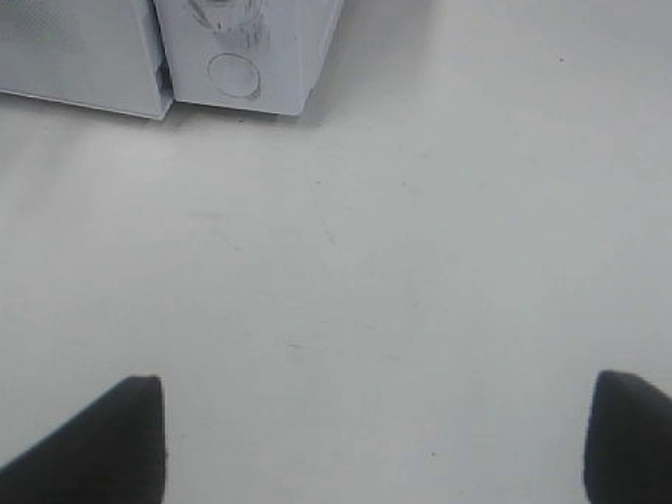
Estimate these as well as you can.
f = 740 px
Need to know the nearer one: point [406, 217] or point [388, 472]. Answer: Point [388, 472]
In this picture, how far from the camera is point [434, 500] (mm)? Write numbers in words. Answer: Three hundred sixty-one millimetres
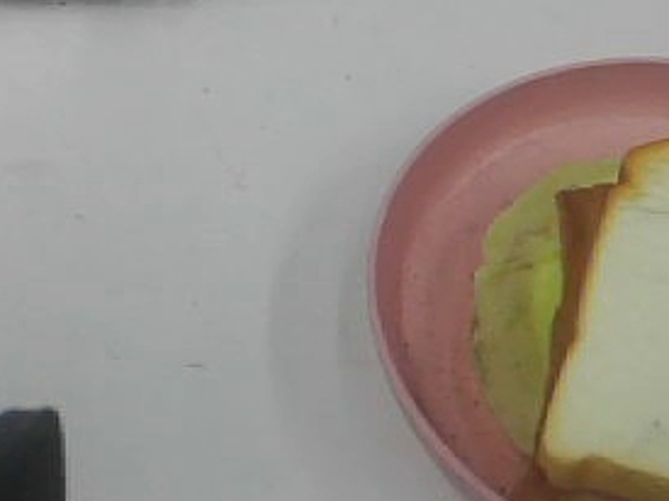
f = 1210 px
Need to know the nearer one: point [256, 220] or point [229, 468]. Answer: Point [229, 468]
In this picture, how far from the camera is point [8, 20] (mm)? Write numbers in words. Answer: Five hundred twenty-seven millimetres
